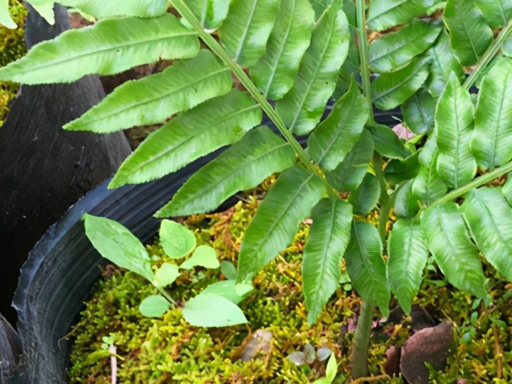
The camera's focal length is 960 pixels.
What is the longest dimension of the round seedling leaf at 211,311? -> 3 cm
